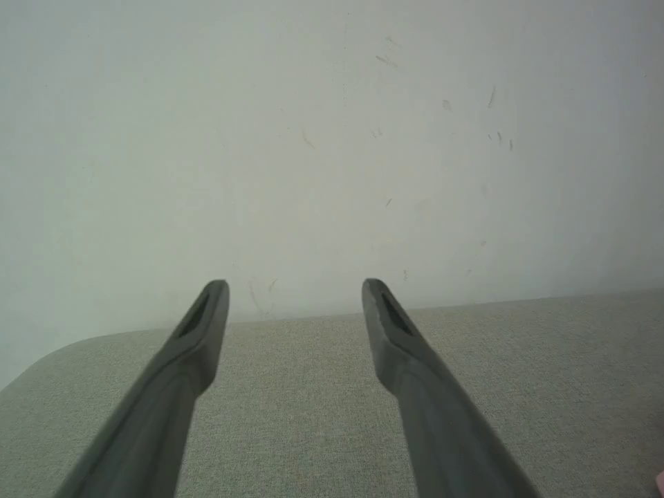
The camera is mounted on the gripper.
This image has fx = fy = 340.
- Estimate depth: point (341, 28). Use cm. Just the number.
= 43.7
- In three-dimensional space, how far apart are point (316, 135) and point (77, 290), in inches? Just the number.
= 20.1
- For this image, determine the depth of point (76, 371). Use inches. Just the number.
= 15.4
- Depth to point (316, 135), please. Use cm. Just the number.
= 49.3
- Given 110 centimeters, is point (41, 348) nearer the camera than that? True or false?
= true
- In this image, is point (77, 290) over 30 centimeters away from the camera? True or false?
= true
